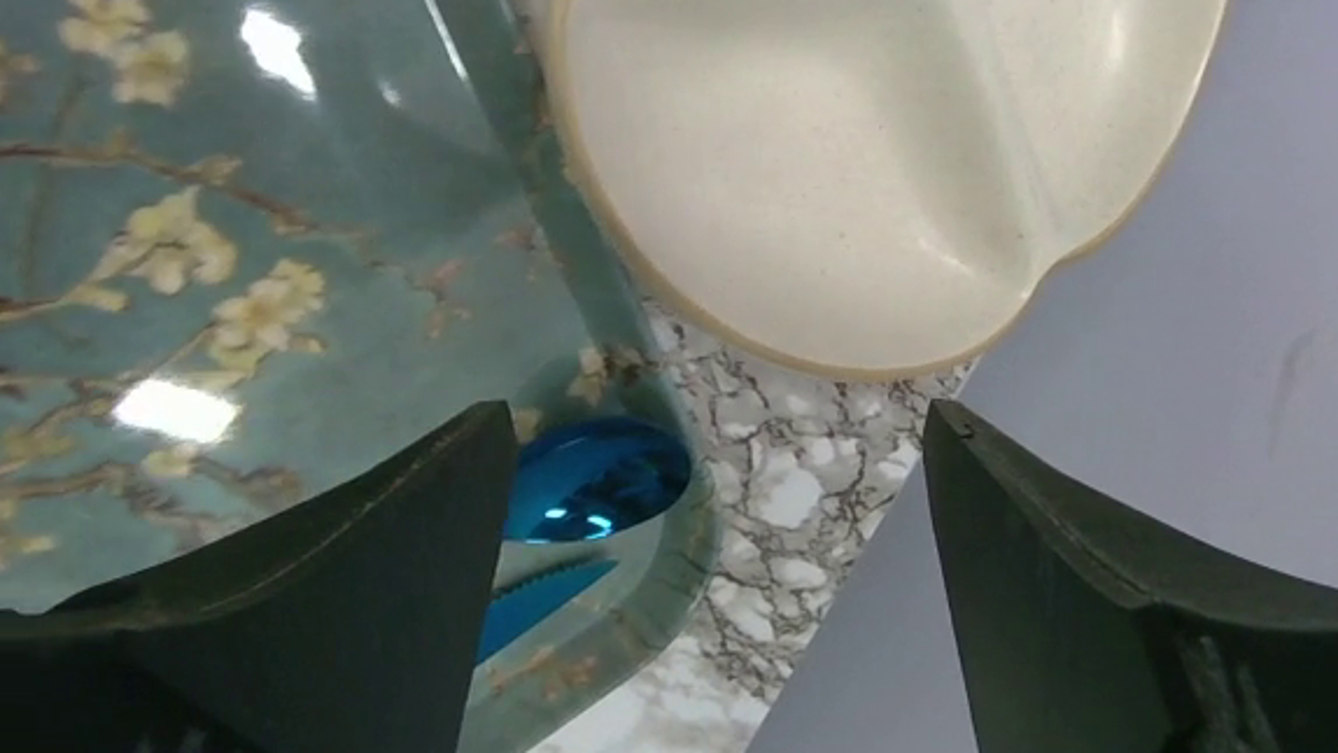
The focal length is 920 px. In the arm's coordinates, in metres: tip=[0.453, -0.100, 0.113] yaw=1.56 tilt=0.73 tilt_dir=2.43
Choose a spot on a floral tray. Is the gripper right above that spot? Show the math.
Floral tray: pixel (187, 87)
Where the gripper would land: (540, 276)
Gap right in the picture ≈ -0.067 m
Gap up in the picture ≈ 0.050 m
Picture right, in the arm's axes = (cos(yaw), sin(yaw)) = (cos(1.56), sin(1.56)) = (0.011, 1.000)
Picture up, in the arm's axes = (-sin(yaw), cos(yaw)) = (-1.000, 0.011)
Move = gap right * picture right + gap up * picture up = -0.067 * (0.011, 1.000) + 0.050 * (-1.000, 0.011) = (-0.051, -0.066) m
New position = tip + move = (0.453, -0.100) + (-0.051, -0.066) = (0.402, -0.166) m
Length of the move = sqrt((-0.051)^2 + (-0.066)^2) = 0.083 m
Lined up (within 0.02 m)? 0.083 >= 0.02, so no
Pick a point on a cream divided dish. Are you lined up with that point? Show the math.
Cream divided dish: pixel (886, 17)
Where the gripper would land: (540, 276)
Gap right in the picture ≈ 0.082 m
Gap up in the picture ≈ 0.059 m
Picture right, in the arm's axes = (cos(yaw), sin(yaw)) = (cos(1.56), sin(1.56)) = (0.011, 1.000)
Picture up, in the arm's axes = (-sin(yaw), cos(yaw)) = (-1.000, 0.011)
Move = gap right * picture right + gap up * picture up = 0.082 * (0.011, 1.000) + 0.059 * (-1.000, 0.011) = (-0.058, 0.083) m
New position = tip + move = (0.453, -0.100) + (-0.058, 0.083) = (0.395, -0.017) m
Length of the move = sqrt((-0.058)^2 + 0.083^2) = 0.101 m
Lined up (within 0.02 m)? 0.101 >= 0.02, so no
